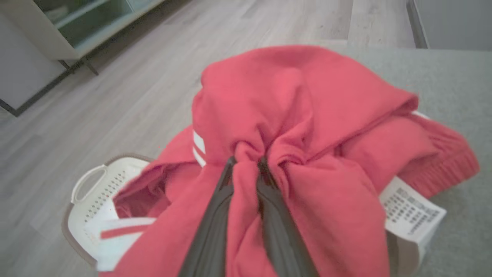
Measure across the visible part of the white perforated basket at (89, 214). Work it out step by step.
Actual span ≈ 24.2 cm
Edge pixels: (72, 247), (122, 155)
Span in pixels = √((122 − 72)² + (247 − 155)²) = 105 px
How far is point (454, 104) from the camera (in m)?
0.156
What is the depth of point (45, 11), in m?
1.006
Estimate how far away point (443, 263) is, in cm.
9.8
